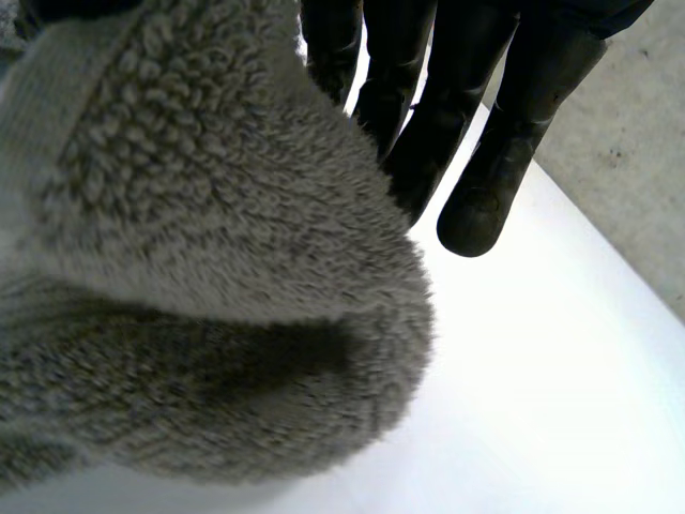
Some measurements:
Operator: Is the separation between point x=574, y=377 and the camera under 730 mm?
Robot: yep
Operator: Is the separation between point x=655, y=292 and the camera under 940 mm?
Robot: yep
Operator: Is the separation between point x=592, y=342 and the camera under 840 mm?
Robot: yep
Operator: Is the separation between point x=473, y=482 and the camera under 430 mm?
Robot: yep
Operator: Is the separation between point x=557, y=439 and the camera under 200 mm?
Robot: nope
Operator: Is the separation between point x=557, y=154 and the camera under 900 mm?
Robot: yep
